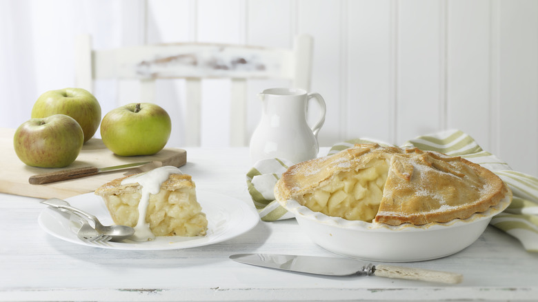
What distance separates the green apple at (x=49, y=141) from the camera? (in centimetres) 116.2 cm.
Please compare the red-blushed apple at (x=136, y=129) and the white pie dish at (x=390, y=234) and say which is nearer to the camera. The white pie dish.
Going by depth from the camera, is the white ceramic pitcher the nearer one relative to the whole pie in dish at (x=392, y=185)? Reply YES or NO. NO.
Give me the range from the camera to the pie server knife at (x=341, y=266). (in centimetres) 84.5 cm.
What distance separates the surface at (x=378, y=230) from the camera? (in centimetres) 82.4 cm.
